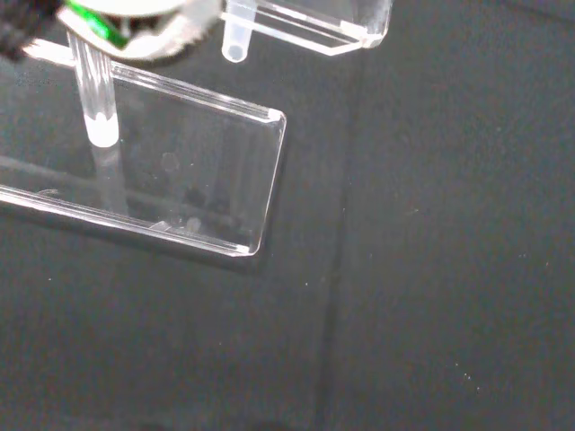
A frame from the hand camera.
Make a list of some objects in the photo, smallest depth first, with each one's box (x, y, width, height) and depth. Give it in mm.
- clear plastic tray: [223, 0, 170, 56], 145 mm
- clear plastic tray: [0, 40, 286, 217], 322 mm

